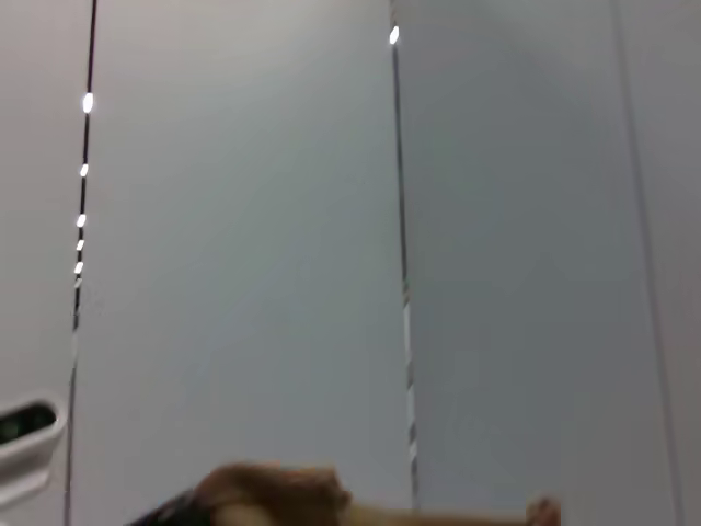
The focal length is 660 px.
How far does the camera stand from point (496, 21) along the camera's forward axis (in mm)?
736

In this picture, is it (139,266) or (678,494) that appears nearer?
(678,494)

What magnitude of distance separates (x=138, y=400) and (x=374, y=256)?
337 mm

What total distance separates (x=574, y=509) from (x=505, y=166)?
34.3 cm

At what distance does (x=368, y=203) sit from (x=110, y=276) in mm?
336

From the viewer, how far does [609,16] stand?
1.916 feet

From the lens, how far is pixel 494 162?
726 mm

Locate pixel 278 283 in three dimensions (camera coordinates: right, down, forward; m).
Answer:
(-0.099, 0.023, 0.823)

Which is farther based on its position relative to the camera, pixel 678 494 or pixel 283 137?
pixel 283 137

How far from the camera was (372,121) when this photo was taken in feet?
2.973

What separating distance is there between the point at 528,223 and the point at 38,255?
52.4cm

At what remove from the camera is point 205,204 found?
2.639 feet

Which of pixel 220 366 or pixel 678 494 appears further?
pixel 220 366

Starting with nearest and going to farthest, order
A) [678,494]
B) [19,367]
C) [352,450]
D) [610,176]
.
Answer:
[678,494] < [610,176] < [19,367] < [352,450]

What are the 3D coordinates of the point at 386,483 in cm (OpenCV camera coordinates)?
(3.5, 27.6, 83.8)

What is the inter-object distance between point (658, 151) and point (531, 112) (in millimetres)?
169

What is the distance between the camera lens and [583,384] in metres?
0.594

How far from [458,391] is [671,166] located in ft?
1.175

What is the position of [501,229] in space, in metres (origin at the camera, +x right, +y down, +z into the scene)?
(0.153, -0.037, 0.708)

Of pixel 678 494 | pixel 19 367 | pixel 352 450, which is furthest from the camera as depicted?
pixel 352 450

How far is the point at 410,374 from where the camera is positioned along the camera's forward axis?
86.3cm

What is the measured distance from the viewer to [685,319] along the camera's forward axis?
0.504 m

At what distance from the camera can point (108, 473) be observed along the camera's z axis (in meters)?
0.724
